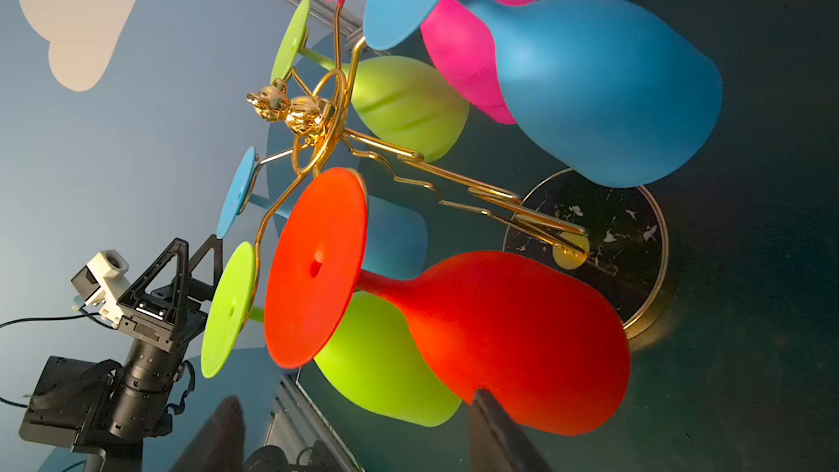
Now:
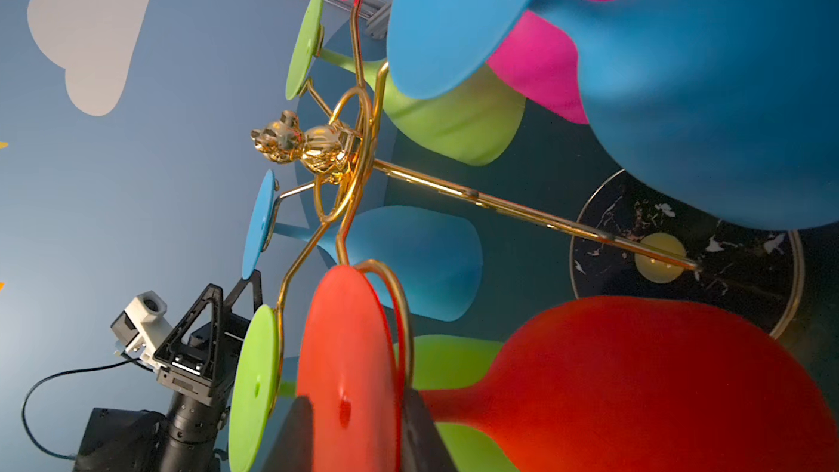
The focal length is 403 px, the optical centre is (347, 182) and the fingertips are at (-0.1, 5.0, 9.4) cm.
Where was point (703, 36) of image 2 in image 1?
[577, 40]
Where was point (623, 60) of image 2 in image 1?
[526, 49]
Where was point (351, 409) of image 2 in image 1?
[321, 265]
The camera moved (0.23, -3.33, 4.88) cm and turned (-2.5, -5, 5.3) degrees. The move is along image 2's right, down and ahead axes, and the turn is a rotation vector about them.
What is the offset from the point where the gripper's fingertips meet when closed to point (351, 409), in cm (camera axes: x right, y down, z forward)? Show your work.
Same point in image 1: (321, 265)
Lens distortion: small
Without the rotation = (321, 265) rotated by (2.5, 5, -5.3) degrees = (363, 247)
Disparity in y = 247 - 409 = -162 px
Pixels from centre = 247 - 182 = 65 px
Depth = (focal length * move down - pixels from centre * move ahead) / disparity = (403 * (-3.33) - 65 * 4.88) / (-162) = (-1341.99 - 317.2) / (-162) = -1659.19 / (-162) = 10.2 cm
Right of the camera: about 0.1 cm
Down from the camera: about 5.4 cm
From the fingertips = (right, down, depth) - fingertips = (0.1, 5.4, 10.2) - (-0.1, 5.0, 9.4) = (0.2, 0.4, 0.8) cm
Would the fingertips close on that exact spot? maybe
